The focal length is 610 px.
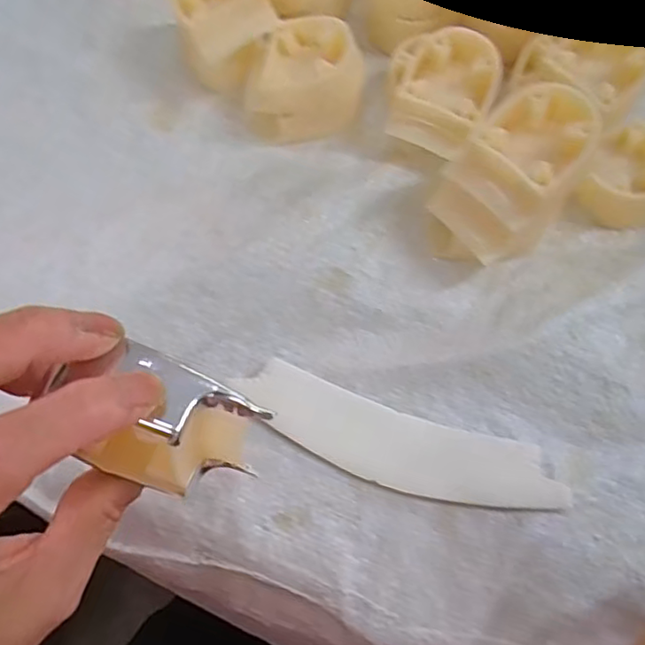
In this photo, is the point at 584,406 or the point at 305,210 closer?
the point at 584,406

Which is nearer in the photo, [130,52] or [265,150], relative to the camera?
[265,150]

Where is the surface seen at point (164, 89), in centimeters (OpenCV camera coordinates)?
(-9.4, -13.9, 36.4)

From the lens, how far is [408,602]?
0.26 metres

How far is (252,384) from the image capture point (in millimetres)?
290

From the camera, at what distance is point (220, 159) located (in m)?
0.34

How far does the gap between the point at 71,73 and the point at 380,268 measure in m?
0.23

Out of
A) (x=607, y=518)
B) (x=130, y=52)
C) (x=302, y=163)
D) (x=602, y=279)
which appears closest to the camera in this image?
(x=607, y=518)

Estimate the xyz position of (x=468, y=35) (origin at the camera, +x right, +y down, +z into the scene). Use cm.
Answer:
(7.4, -14.6, 31.1)

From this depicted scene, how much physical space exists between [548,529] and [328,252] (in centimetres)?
16.4

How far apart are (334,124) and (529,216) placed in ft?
0.40

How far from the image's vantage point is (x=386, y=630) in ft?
0.84

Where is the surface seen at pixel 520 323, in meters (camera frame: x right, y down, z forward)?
(0.096, 0.001, 0.295)

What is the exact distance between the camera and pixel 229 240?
12.21 inches

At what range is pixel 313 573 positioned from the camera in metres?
0.27

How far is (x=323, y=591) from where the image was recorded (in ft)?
0.86

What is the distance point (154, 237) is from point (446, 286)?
0.15m

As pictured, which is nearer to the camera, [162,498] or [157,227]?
[162,498]

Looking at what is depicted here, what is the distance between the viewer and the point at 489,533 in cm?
26.6

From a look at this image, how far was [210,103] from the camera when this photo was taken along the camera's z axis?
35.8 centimetres

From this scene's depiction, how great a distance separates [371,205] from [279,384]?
0.11 meters

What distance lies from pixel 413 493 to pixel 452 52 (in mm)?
222

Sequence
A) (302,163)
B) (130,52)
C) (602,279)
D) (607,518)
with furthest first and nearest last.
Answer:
(130,52), (302,163), (602,279), (607,518)
